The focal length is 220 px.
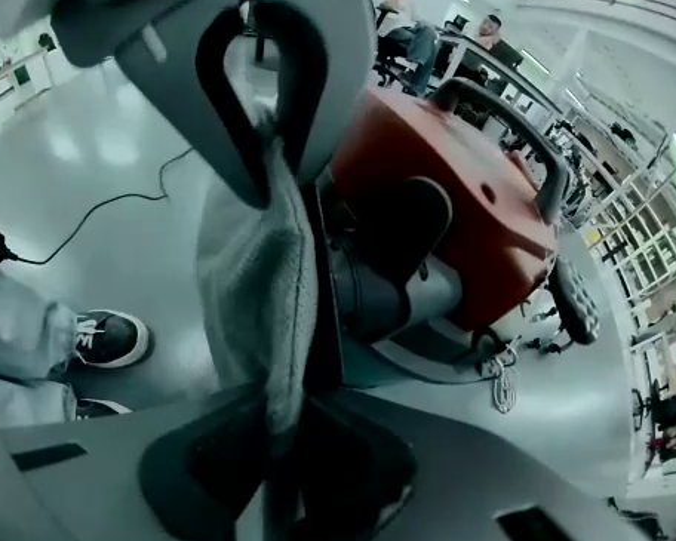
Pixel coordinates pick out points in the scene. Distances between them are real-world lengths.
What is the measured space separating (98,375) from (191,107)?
0.527 m

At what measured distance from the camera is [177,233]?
1.481 feet

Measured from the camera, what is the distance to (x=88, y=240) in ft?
1.137

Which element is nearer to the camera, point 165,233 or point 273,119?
point 273,119

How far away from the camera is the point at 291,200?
8.0 cm

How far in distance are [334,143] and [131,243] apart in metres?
0.583

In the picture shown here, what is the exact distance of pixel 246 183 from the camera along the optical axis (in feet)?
0.275

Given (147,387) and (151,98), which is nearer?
(151,98)

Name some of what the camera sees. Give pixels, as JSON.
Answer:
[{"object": "glossy grey floor", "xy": [105, 157]}, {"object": "red vacuum cleaner", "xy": [469, 180]}, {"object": "grey cloth dust bag", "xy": [254, 277]}]

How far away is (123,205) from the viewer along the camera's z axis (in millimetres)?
423

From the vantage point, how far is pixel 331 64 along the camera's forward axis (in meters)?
0.057

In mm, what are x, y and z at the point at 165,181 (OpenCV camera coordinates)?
(-494, -268, 505)

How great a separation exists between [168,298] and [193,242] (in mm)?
151

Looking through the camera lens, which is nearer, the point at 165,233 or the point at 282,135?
the point at 282,135

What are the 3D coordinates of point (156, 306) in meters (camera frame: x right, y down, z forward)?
(-0.373, 0.078, 0.367)

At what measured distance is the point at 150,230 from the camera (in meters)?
0.427

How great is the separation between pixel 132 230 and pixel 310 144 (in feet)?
1.965

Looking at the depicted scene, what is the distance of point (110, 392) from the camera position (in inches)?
10.08
